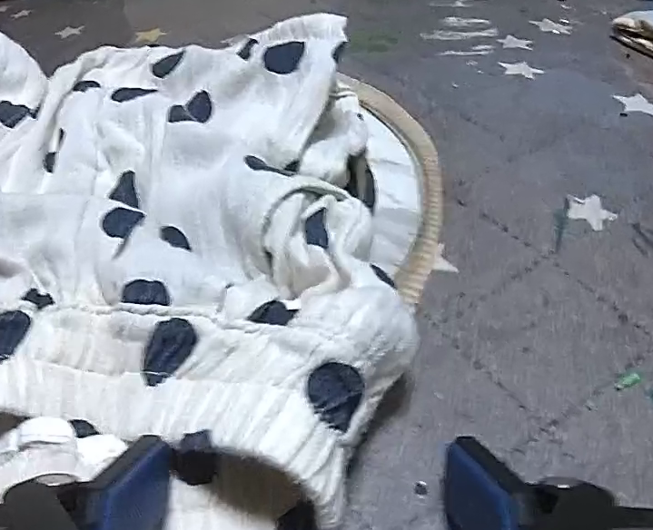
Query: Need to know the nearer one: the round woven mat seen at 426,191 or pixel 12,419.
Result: pixel 12,419
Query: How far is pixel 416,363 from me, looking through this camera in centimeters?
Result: 19.6 centimeters
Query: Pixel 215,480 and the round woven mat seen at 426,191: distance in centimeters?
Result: 15.3 centimeters
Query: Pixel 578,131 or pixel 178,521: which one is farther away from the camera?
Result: pixel 578,131
